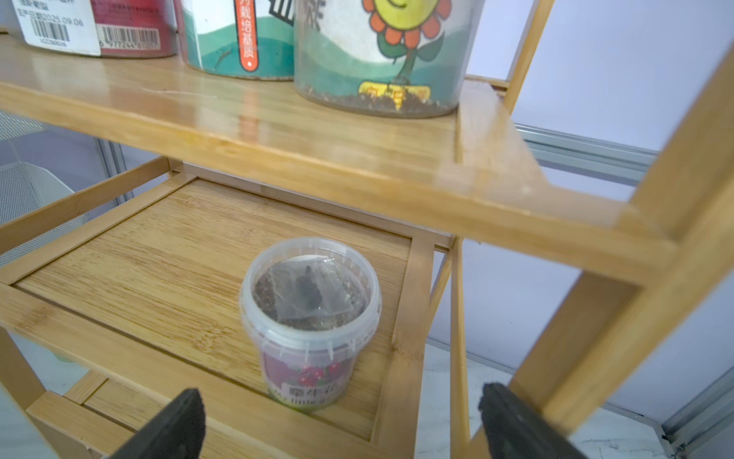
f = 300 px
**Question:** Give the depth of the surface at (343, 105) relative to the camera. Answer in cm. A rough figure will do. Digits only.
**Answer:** 12

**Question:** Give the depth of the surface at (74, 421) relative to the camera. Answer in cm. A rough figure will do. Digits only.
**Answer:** 25

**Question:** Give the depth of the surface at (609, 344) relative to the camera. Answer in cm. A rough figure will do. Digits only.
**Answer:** 7

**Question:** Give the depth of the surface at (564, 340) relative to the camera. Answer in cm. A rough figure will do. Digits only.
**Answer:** 8

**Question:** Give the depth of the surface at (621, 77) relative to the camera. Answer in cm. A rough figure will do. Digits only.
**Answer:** 38

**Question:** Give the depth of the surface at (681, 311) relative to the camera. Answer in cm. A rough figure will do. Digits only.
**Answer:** 6

